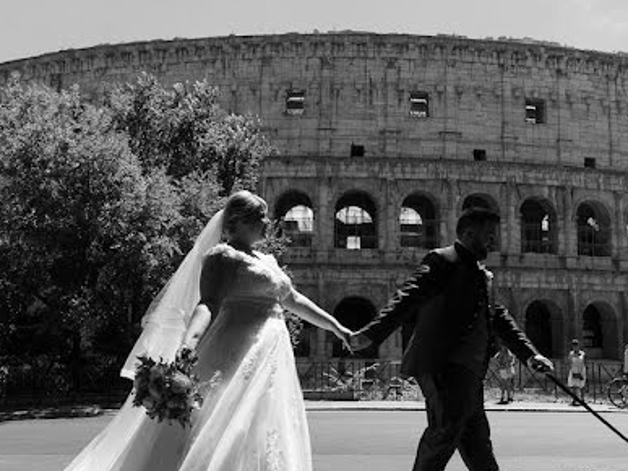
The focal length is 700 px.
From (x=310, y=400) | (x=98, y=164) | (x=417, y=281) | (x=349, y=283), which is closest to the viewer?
(x=417, y=281)

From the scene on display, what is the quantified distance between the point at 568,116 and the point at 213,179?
21.8 m

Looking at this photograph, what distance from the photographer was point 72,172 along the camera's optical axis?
18.3 meters

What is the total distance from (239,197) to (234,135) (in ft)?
69.8

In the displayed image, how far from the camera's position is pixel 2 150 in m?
19.0

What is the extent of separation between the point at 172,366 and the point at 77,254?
1671 cm

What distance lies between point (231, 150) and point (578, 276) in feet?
64.4

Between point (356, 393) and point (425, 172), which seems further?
point (425, 172)

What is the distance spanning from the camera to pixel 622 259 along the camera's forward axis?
3582 centimetres

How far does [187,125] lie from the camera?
24595 mm

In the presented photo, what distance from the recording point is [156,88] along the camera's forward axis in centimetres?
2579

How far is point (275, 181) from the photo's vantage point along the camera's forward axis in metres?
34.6

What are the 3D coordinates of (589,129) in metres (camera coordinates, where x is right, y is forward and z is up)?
(14.42, 36.69, 5.58)

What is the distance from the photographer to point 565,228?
116 feet

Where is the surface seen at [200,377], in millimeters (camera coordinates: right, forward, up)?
(-633, 3882, -787)

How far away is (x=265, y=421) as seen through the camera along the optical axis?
3.68 meters

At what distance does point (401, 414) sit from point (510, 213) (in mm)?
19854

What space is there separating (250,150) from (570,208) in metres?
18.2

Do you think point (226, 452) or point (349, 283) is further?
point (349, 283)

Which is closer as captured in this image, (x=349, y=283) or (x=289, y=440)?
(x=289, y=440)

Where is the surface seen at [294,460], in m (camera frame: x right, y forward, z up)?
(-0.10, 3.72, -1.19)

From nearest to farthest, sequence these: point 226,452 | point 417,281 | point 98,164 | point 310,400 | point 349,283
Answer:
point 226,452 < point 417,281 < point 98,164 < point 310,400 < point 349,283

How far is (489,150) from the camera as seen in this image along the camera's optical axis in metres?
35.5
